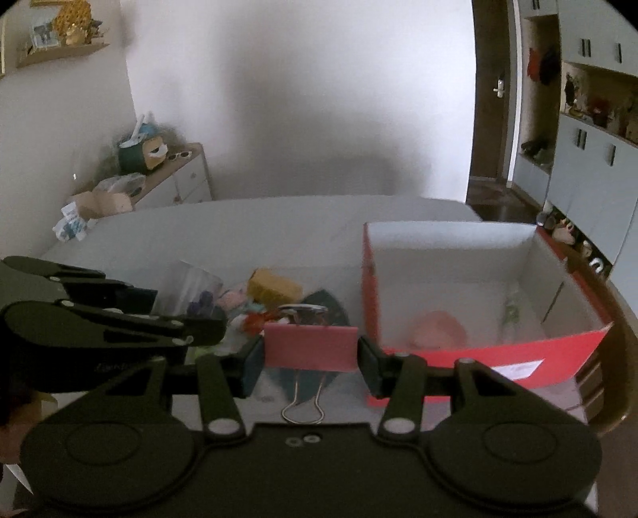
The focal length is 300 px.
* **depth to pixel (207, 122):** 1.143 m
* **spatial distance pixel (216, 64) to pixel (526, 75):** 2.601 m
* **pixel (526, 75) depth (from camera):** 1.690 m
